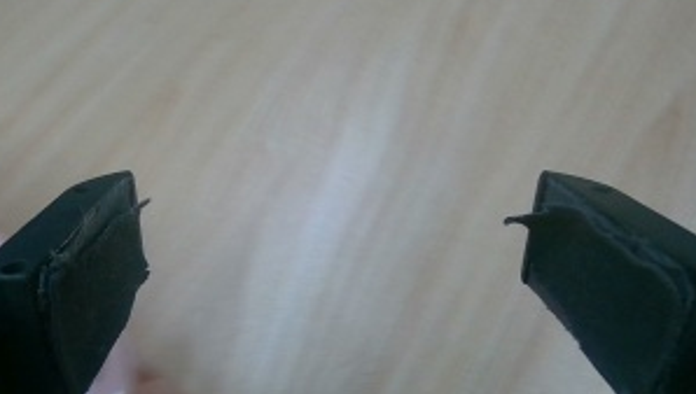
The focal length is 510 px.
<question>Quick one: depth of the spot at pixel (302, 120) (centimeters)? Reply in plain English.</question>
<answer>The depth of the spot at pixel (302, 120) is 27.3 centimeters.</answer>
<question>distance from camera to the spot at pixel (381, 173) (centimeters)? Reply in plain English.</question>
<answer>From the viewpoint of this photo, the spot at pixel (381, 173) is 24.7 centimeters away.</answer>
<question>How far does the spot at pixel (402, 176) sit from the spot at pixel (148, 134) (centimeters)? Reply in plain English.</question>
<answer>A string stretched from the spot at pixel (148, 134) to the spot at pixel (402, 176) would measure 15.0 centimeters.</answer>
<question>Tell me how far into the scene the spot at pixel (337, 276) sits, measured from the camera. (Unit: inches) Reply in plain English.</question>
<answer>The depth of the spot at pixel (337, 276) is 8.7 inches.</answer>
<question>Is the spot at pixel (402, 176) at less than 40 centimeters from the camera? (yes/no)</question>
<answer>Yes</answer>
